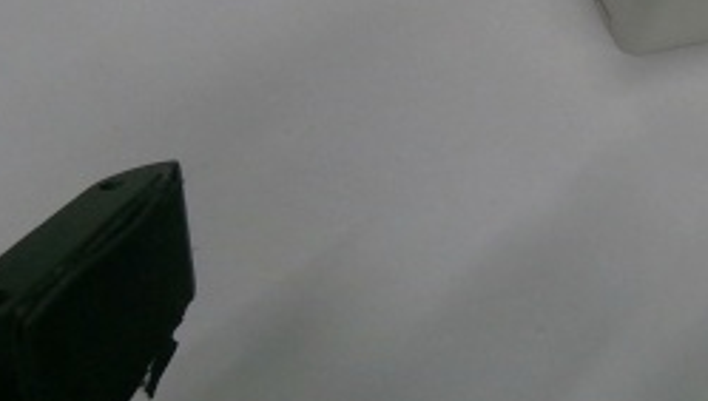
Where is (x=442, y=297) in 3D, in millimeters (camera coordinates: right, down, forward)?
(18, 19, 126)

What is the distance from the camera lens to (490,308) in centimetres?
12.4

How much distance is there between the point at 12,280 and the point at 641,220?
114mm

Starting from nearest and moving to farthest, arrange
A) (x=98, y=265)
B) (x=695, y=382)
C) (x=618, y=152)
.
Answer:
(x=98, y=265)
(x=695, y=382)
(x=618, y=152)

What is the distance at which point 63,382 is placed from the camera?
0.221 feet

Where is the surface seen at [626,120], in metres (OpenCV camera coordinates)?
(0.064, -0.019, 0.139)

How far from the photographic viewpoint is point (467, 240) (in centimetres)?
13.0

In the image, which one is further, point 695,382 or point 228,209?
point 228,209

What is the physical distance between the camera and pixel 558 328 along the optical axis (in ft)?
0.396

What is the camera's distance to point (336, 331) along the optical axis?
0.409ft

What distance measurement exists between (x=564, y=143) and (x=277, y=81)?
0.070 metres

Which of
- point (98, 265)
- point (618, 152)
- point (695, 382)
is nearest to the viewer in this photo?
point (98, 265)

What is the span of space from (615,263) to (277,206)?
7.3 cm

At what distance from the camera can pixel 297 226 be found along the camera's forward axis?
135 mm

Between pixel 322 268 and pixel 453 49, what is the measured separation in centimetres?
6.4

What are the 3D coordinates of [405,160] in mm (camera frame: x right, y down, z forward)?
(12, -9, 139)

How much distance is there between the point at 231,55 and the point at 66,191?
5.0 centimetres

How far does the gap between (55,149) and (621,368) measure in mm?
132

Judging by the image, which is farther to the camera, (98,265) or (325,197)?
(325,197)

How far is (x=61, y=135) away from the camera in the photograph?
0.150 meters

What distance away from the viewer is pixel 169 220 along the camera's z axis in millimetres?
86

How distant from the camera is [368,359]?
0.400 feet

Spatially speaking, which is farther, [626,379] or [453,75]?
[453,75]
